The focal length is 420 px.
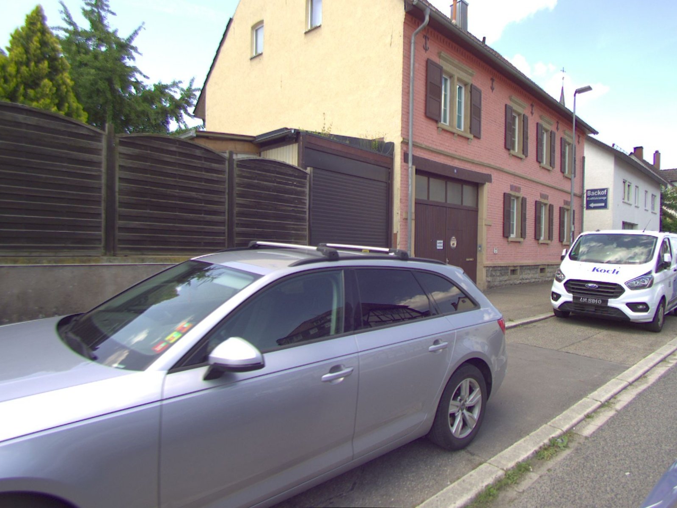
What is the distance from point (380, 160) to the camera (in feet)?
34.2

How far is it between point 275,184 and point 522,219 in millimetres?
11463

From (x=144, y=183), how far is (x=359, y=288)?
4334 millimetres

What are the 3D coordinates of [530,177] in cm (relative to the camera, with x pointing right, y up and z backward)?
(762, 291, -1632)

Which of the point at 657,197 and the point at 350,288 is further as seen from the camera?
the point at 657,197

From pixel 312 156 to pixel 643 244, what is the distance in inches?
304

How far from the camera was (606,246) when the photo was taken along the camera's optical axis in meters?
9.86

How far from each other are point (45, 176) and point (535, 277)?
53.8 feet

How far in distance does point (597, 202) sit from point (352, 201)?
16258 mm

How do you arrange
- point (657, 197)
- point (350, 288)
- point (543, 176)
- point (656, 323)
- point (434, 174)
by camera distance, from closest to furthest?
1. point (350, 288)
2. point (656, 323)
3. point (434, 174)
4. point (543, 176)
5. point (657, 197)

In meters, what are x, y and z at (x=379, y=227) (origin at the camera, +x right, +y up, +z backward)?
(1.03, 0.63, -10.48)

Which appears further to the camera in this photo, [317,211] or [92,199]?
[317,211]

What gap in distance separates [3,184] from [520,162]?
15.4m

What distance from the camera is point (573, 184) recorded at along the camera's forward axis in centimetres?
1798

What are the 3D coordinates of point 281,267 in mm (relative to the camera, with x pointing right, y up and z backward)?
(-328, -75, -2438)

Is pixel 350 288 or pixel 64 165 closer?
pixel 350 288

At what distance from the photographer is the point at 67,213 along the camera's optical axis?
5.62 m

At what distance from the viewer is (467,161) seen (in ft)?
42.8

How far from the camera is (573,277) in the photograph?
836 centimetres

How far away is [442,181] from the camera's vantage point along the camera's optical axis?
12.6 metres

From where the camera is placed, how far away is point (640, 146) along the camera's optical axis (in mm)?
44238

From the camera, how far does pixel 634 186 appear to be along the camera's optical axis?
1082 inches

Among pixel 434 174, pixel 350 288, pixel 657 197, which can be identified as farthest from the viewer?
pixel 657 197
